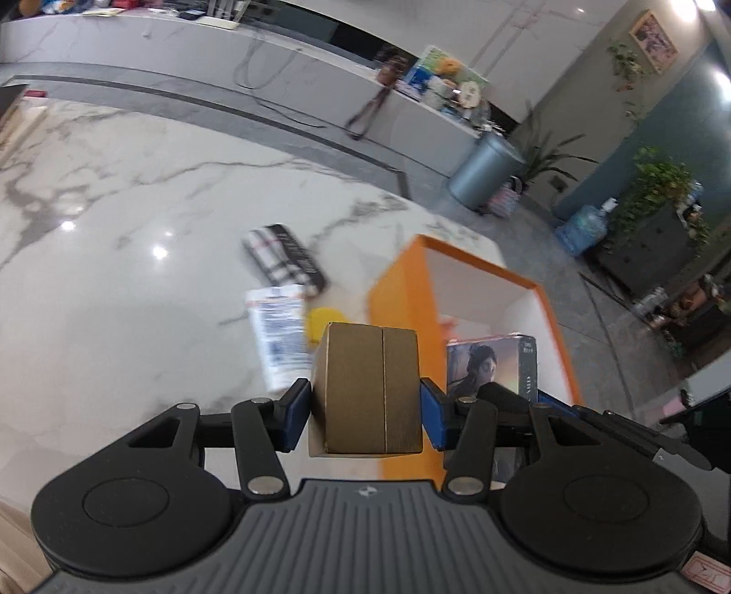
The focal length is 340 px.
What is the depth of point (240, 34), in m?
1.093
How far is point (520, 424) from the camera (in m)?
0.088
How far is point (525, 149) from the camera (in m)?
1.833
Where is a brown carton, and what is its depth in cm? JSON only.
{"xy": [365, 388], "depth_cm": 13.7}
